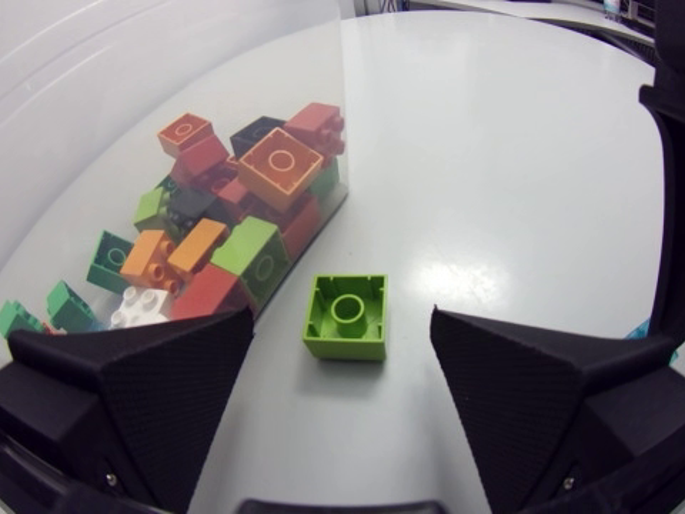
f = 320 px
Depth order question: does the loose green brick at x=346, y=314 come after the spot at pixel x=448, y=363 going away from the camera? yes
how far is the spot at pixel x=431, y=379 from the loose green brick at x=346, y=314 in real life roughly 4.6 cm
How far is the spot at pixel x=441, y=14 from me, looking through this camera? roughly 59.7 cm
What distance is the spot at pixel x=344, y=313 from the camera at? roughly 13.6 cm
For this image, determine the depth of the spot at pixel x=274, y=461. roughly 11.1 cm
